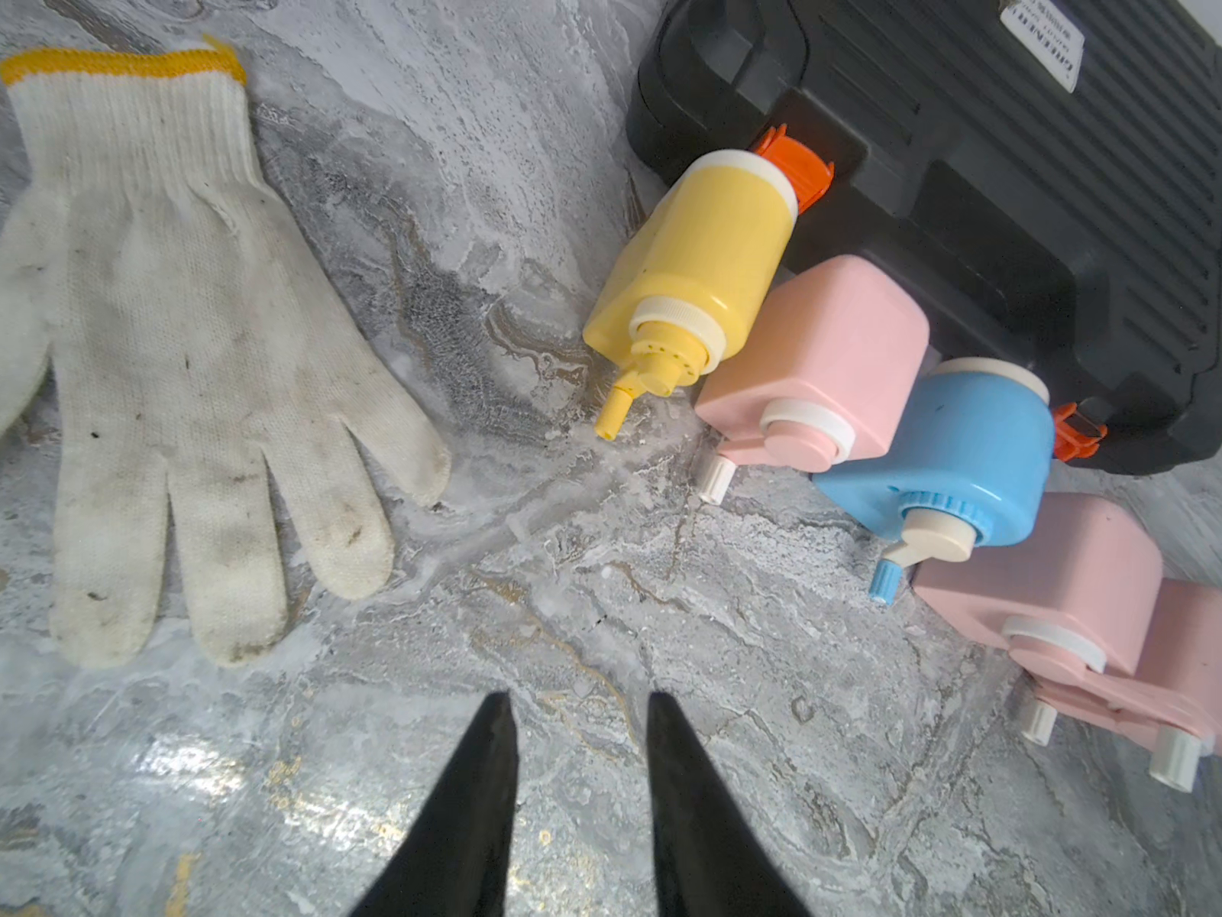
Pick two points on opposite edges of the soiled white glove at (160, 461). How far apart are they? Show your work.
Actual span ≈ 17.1 cm
Opposite edges: (18, 198), (263, 651)
Span in pixels = sqrt((263 - 18)^2 + (651 - 198)^2) = 515 px
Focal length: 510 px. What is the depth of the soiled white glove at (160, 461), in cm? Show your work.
Distance from the camera = focal length * actual span / span in pixels = 510 * 17.1 / 515 = 16.9 cm
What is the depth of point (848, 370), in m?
0.193
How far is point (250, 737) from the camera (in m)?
0.184
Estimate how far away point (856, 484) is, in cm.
24.4
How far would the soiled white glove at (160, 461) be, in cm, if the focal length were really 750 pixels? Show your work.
Distance from the camera = focal length * actual span / span in pixels = 750 * 17.1 / 515 = 24.9 cm
